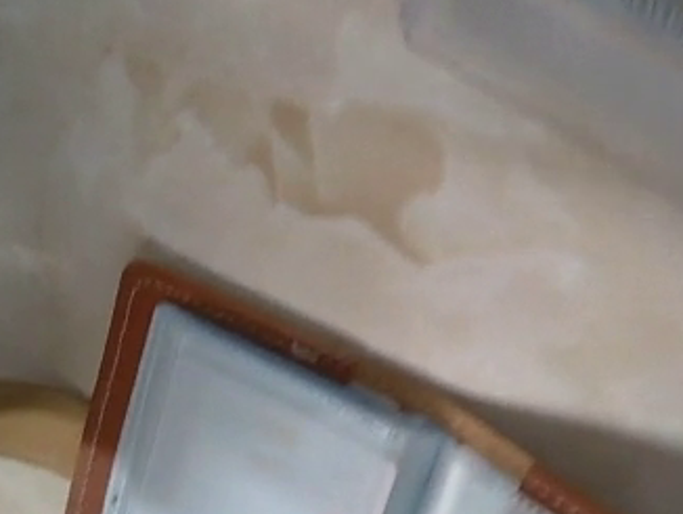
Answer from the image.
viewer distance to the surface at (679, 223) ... 0.144 m
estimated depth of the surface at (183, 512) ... 0.185 m
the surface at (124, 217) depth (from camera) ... 0.195 m
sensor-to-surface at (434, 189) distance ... 0.163 m
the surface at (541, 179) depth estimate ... 0.154 m
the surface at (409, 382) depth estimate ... 0.168 m
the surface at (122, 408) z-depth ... 0.195 m
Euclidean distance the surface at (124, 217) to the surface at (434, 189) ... 0.075 m
